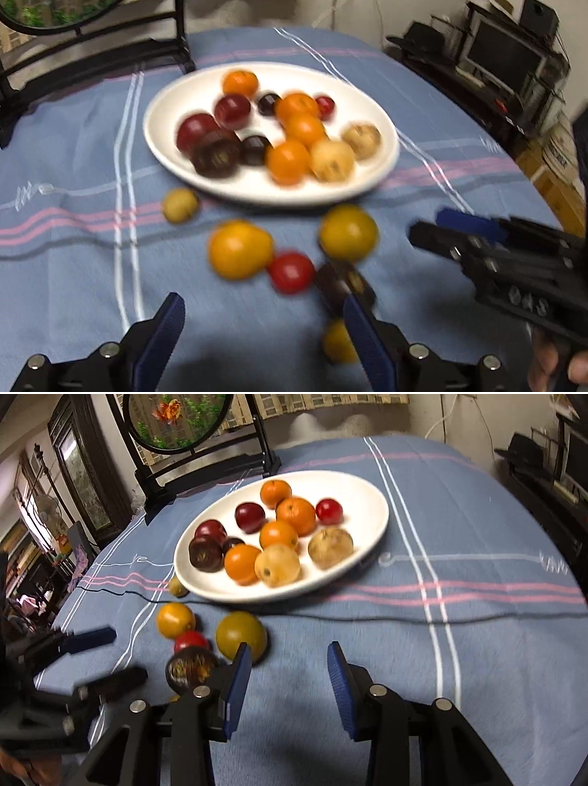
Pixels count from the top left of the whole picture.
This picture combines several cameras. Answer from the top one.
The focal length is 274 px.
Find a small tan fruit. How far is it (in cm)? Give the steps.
Pixel: (180, 205)
Opposite edges: (166, 219), (193, 192)
Size in pixels = √((193 - 166)² + (219 - 192)²) = 38 px
Physical size ≈ 2.9 cm
Depth = focal length · physical size / size in pixels = 274 · 2.9 / 38 = 20.9 cm
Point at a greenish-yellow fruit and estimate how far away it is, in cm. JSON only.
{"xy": [347, 232], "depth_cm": 17.2}
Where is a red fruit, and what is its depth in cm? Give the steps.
Pixel: (291, 272)
Opposite edges: (270, 279), (313, 265)
Size in pixels = √((313 - 270)² + (279 - 265)²) = 45 px
Physical size ≈ 2.7 cm
Depth = focal length · physical size / size in pixels = 274 · 2.7 / 45 = 16.4 cm
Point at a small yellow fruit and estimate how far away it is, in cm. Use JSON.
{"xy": [337, 343], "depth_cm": 13.7}
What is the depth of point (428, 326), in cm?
15.9
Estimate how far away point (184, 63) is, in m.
0.363
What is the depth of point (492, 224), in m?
0.140
